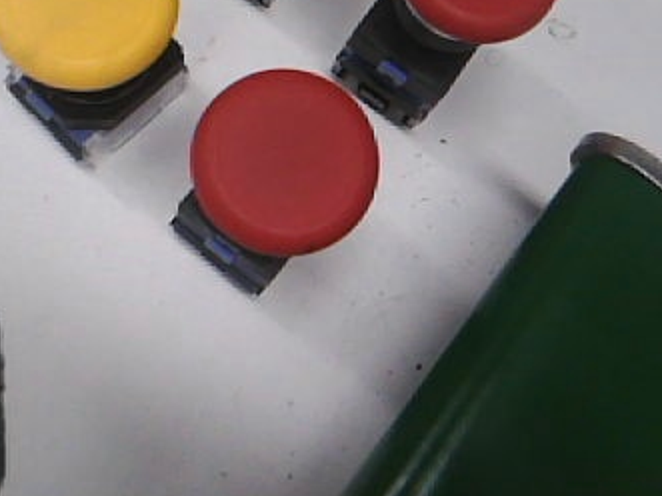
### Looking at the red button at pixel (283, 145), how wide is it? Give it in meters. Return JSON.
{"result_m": 0.037}

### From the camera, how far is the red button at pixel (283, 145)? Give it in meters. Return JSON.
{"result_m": 0.198}

